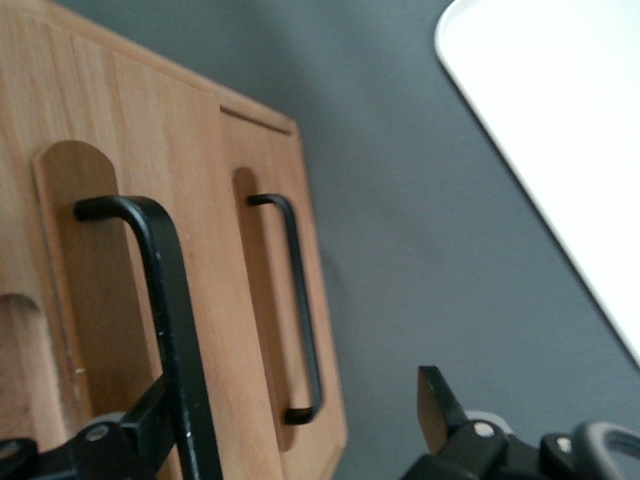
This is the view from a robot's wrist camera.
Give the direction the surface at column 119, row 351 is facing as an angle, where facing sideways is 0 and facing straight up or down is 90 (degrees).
1
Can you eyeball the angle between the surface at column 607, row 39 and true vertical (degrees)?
90
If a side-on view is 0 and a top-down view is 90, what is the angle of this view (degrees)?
70
